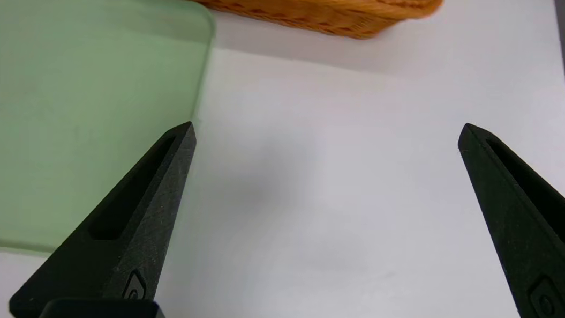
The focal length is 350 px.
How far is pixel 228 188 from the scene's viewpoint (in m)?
0.329

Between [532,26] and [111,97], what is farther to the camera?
[532,26]

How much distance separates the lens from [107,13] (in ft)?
1.222

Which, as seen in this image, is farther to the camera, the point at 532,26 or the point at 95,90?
the point at 532,26

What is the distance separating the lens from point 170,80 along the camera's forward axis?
35.6 centimetres

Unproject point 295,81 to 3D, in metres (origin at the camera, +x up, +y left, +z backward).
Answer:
(0.082, -0.014, -0.367)

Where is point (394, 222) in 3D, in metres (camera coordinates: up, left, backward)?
(-0.060, -0.108, -0.330)

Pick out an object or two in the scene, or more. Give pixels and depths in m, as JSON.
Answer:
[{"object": "orange basket", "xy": [315, 3], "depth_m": 0.300}]

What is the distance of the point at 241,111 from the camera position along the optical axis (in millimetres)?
353

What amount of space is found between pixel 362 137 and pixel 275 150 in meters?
0.091

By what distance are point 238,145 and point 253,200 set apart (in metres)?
0.056

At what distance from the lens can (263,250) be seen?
12.36 inches

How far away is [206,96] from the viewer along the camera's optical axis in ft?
1.163

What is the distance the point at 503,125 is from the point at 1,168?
0.499 meters

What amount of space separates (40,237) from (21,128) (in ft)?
0.343

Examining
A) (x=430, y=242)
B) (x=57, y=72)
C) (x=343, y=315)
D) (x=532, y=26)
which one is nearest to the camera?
(x=343, y=315)

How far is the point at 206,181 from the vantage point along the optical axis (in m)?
0.329

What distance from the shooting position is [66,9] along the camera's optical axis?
37.0cm
